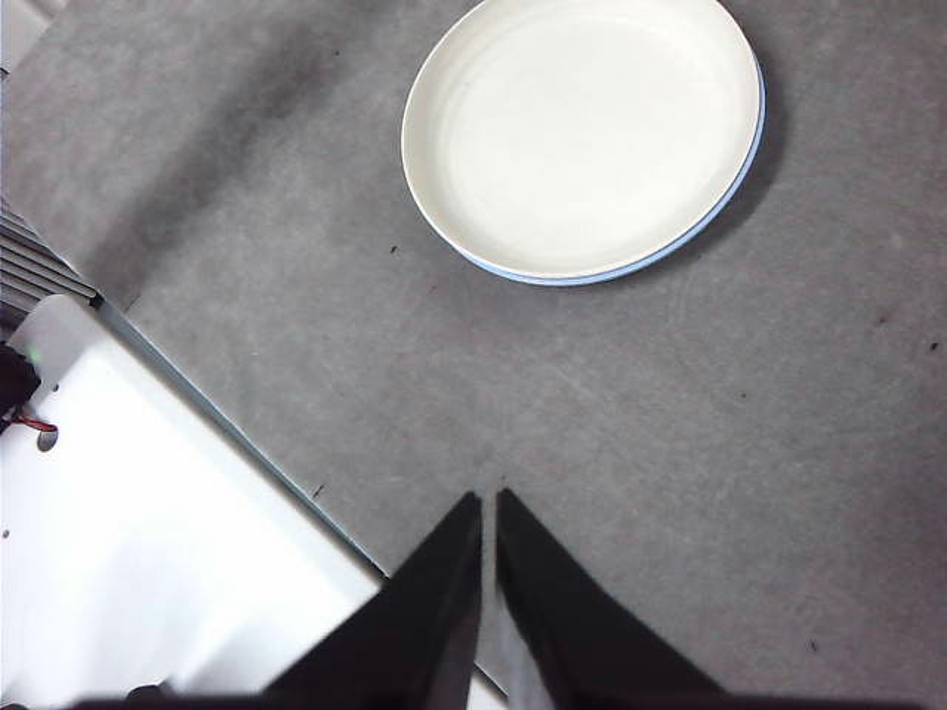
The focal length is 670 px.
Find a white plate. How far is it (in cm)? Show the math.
Position in the image: (580, 133)
Edges: (403, 142), (758, 142)
Apparent size = 758 - 403 = 355 px
True size ≈ 21.2 cm
Distance from the camera = focal length · true size / apparent size = 670 · 21.2 / 355 = 40.0 cm
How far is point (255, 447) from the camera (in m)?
0.415
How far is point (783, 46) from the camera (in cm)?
38.7
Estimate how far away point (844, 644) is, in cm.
28.7
